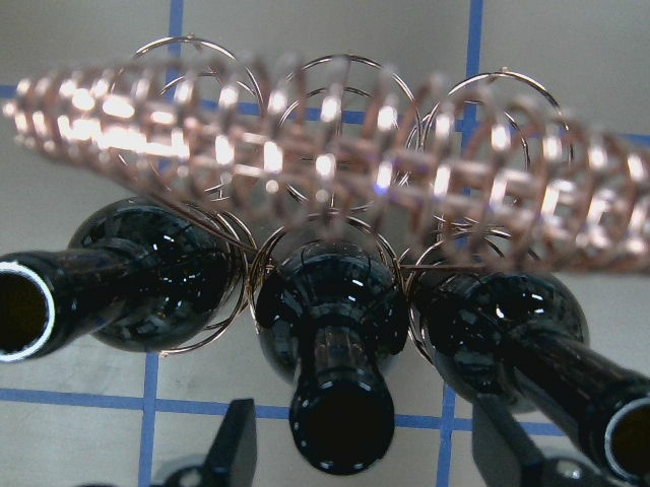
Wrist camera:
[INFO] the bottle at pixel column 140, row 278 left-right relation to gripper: Left.
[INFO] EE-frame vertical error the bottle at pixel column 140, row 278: Up: 0.05 m.
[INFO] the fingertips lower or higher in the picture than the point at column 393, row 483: Higher.
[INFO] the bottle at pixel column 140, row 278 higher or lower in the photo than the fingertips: Higher.
